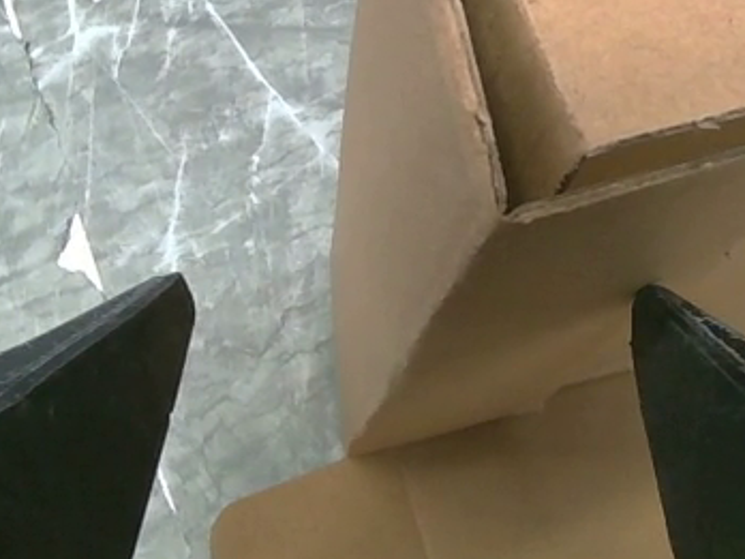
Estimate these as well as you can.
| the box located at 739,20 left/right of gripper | Right. |
